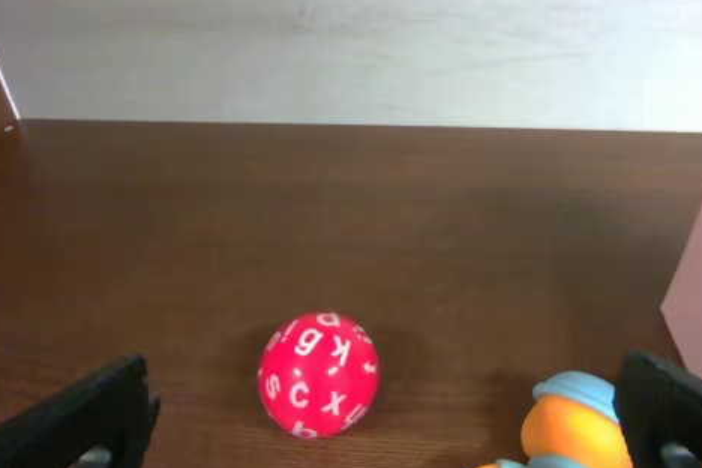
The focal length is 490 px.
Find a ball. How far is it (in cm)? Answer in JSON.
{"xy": [320, 360], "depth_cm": 23.9}
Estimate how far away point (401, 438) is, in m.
0.263
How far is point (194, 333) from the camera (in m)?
0.328
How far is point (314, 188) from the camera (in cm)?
49.2
